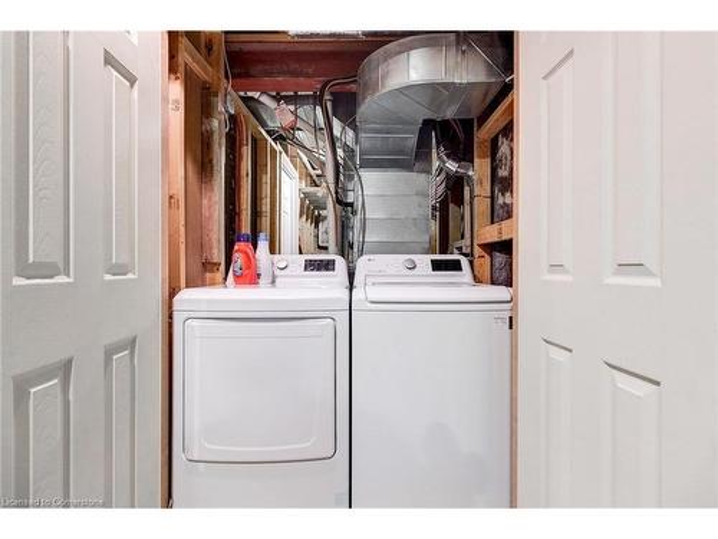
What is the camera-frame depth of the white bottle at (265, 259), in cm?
181.2
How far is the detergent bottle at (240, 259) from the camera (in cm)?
175.8
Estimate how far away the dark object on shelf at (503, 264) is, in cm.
191.0
